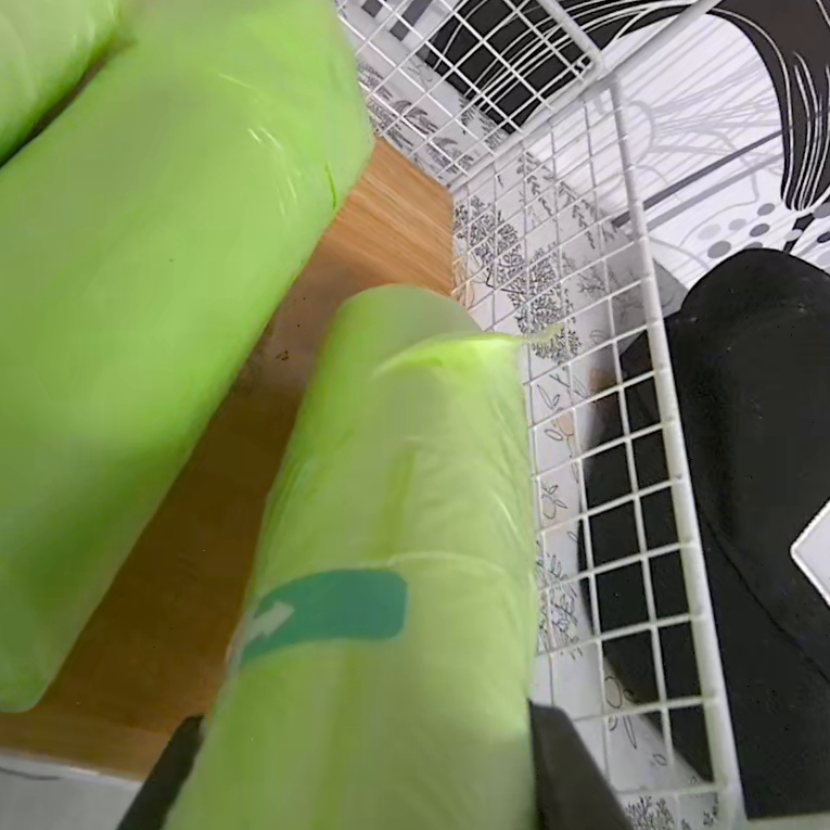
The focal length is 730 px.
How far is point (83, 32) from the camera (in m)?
0.13
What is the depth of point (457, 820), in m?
0.07
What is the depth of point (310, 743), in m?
0.07
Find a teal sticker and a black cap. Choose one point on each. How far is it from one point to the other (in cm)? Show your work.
Teal sticker: pixel (350, 601), depth ≈ 8.6 cm
Black cap: pixel (820, 461), depth ≈ 27.6 cm
Gap in the image plane ≈ 17.5 cm
Depth gap = 27.6 - 8.6 = 19.0 cm
Straight-line distance = √(gap in the image plane² + depth gap²) = √(17.5² + 19.0²) = 25.8 cm
